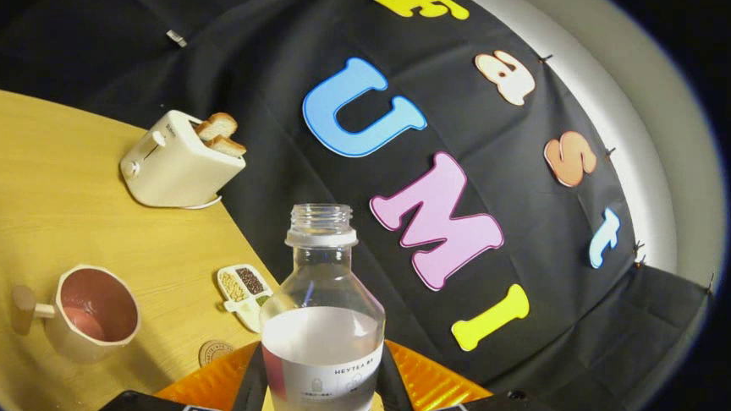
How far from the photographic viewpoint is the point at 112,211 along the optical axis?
307mm

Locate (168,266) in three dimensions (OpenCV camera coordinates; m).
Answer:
(-0.311, 0.107, 0.351)

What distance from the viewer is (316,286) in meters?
0.106

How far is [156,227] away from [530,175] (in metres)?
0.978

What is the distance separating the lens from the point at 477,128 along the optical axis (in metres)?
0.759

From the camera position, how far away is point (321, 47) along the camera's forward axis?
29.50 inches

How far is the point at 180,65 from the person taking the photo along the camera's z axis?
2.386ft

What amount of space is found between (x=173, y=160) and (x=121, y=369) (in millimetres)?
359

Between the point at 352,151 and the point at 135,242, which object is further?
the point at 352,151

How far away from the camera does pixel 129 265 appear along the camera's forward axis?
27.9 centimetres

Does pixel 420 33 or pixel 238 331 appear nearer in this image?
pixel 238 331

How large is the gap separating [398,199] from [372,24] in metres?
0.699

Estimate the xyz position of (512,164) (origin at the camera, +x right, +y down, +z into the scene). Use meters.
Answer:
(0.453, -0.152, 0.762)

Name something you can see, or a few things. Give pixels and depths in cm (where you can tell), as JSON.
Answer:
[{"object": "clear uncapped bottle", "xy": [321, 337]}, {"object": "wooden table", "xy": [24, 194]}, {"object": "pink cup", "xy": [94, 315]}, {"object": "cream toaster", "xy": [178, 161], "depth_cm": 36.9}, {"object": "small round brown coaster", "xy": [214, 352]}]

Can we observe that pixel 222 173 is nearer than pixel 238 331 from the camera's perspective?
No

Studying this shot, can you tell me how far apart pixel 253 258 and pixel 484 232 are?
635 millimetres

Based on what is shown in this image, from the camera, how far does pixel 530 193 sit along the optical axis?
2.505ft

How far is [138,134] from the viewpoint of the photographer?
551 millimetres
